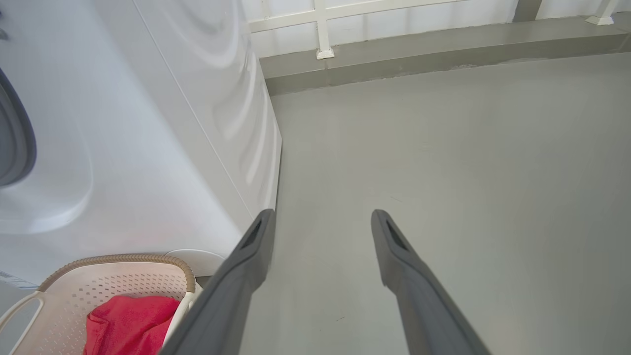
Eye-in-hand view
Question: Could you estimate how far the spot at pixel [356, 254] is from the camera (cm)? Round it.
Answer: 46

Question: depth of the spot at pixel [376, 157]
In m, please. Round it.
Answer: 0.64

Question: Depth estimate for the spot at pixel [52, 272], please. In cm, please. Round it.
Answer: 43

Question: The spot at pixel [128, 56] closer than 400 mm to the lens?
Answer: yep

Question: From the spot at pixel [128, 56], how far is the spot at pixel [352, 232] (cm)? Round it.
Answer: 44

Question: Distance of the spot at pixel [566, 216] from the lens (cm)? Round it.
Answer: 44

